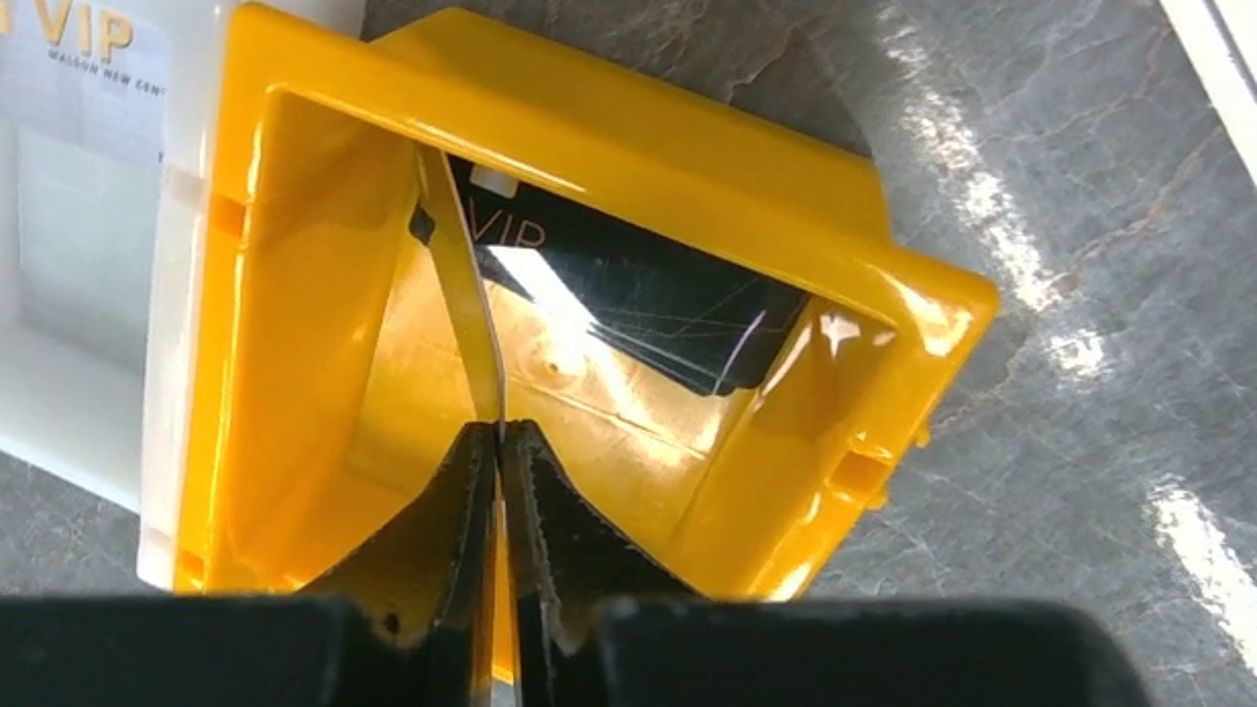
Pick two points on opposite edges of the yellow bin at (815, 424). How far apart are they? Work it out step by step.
Physical size ~ 12.7 cm
Edges: (202, 298), (992, 315)
Apparent size = sqrt((992 - 202)**2 + (315 - 298)**2) = 790 px
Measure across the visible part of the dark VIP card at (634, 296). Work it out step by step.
Physical size ~ 7.6 cm
Edges: (469, 231), (776, 352)
Apparent size = sqrt((776 - 469)**2 + (352 - 231)**2) = 330 px
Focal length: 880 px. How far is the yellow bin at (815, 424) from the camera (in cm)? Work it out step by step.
Depth = focal length * physical size / apparent size = 880 * 12.7 / 790 = 14.1 cm
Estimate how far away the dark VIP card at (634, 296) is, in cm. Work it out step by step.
Depth = focal length * physical size / apparent size = 880 * 7.6 / 330 = 20.3 cm
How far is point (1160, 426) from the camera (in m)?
0.198
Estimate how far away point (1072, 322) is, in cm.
19.3
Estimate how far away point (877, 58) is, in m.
0.179
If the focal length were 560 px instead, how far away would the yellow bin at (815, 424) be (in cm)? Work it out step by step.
Depth = focal length * physical size / apparent size = 560 * 12.7 / 790 = 9.0 cm
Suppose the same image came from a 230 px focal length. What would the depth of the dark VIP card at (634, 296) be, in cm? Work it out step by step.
Depth = focal length * physical size / apparent size = 230 * 7.6 / 330 = 5.3 cm
